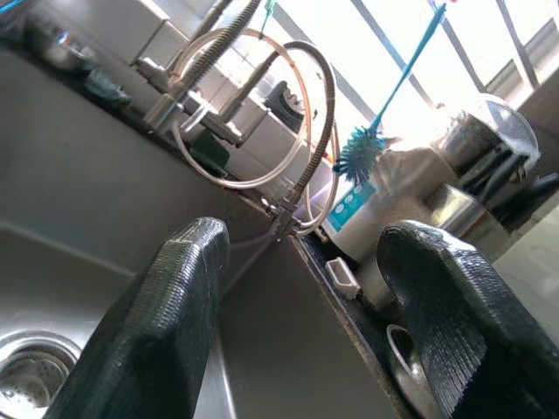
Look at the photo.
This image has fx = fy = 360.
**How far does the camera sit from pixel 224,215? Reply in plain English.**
Relative to the camera, pixel 224,215 sits at a depth of 58.6 cm.

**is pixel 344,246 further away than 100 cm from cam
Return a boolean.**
False

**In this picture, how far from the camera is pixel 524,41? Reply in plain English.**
In camera coordinates, pixel 524,41 has a depth of 71.8 cm.

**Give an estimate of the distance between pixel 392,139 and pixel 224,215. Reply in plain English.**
The direct distance between pixel 392,139 and pixel 224,215 works out to 32.3 cm.

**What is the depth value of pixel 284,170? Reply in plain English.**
From the viewpoint of this photo, pixel 284,170 is 62.7 cm away.

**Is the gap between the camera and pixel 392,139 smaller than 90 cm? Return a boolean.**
True

